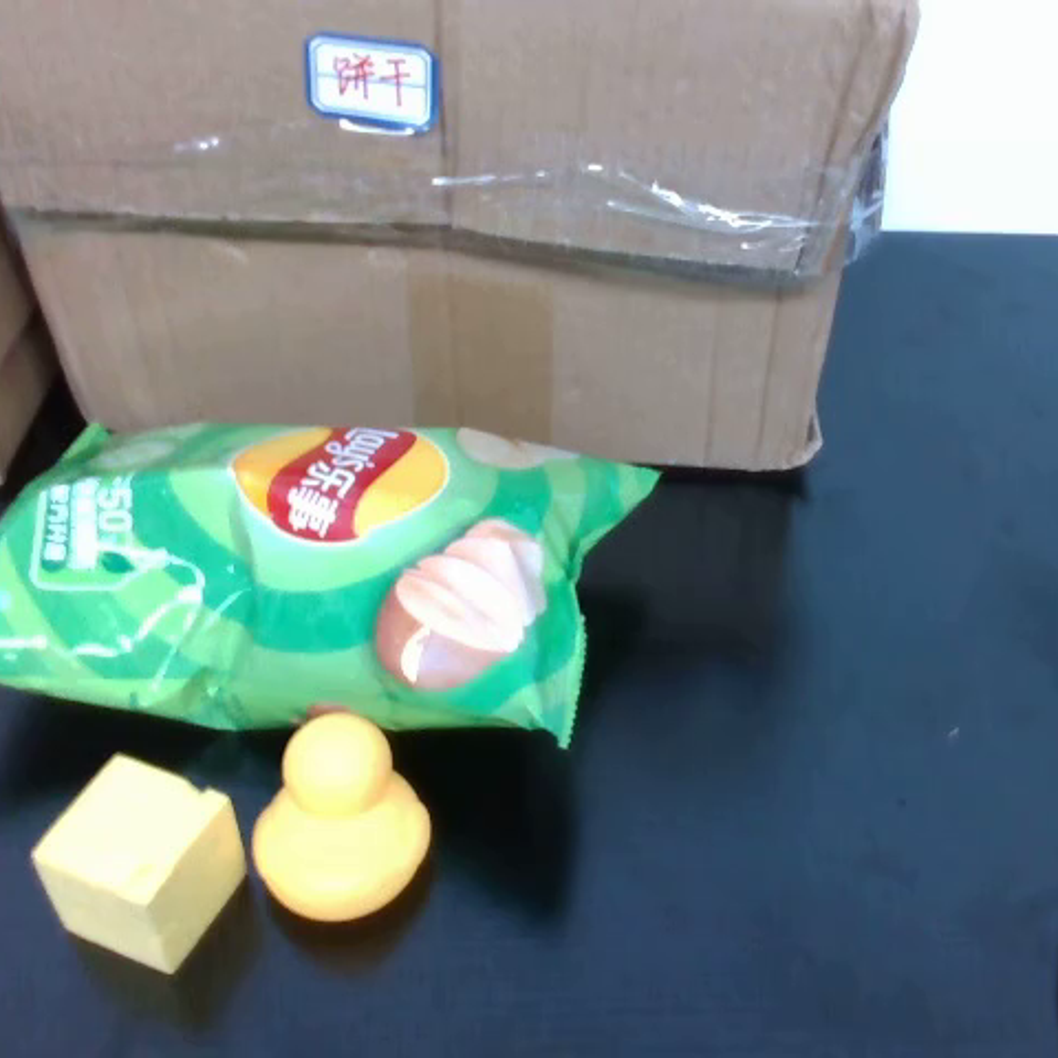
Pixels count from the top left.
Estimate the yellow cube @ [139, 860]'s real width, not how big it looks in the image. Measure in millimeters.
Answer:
48 mm
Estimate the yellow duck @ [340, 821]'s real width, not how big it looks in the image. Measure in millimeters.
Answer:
44 mm
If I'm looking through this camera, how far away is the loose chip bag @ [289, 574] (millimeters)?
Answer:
The depth is 383 mm.
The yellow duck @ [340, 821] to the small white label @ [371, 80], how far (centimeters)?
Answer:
I get 21.7 cm.
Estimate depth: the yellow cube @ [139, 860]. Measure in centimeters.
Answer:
Its depth is about 34.1 cm.
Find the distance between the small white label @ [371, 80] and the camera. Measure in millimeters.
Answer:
About 402 mm from the camera.
